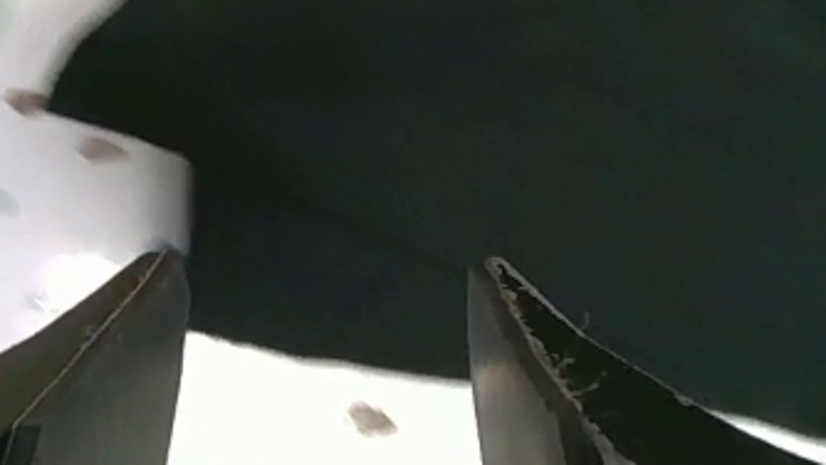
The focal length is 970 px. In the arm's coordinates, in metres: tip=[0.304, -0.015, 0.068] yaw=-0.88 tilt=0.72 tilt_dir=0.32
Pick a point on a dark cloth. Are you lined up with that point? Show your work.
Dark cloth: pixel (733, 13)
Where the gripper would land, going straight down: (251, 188)
Error right in the image ≈ 0.120 m
Error up in the image ≈ 0.033 m
Image right, in the arm's axes = (cos(yaw), sin(yaw)) = (cos(-0.88), sin(-0.88)) = (0.637, -0.771)
Image up, in the arm's axes = (-sin(yaw), cos(yaw)) = (0.771, 0.637)
Move = error right × image right + error up × image up = 0.120 × (0.637, -0.771) + 0.033 × (0.771, 0.637) = (0.102, -0.071) m
Goal = tip + move = (0.304, -0.015) + (0.102, -0.071) = (0.406, -0.086) m
Distance to move = √(0.102² + (-0.071)²) = 0.124 m
Lined up (within 0.02 m)? 0.124 ≥ 0.02, so no
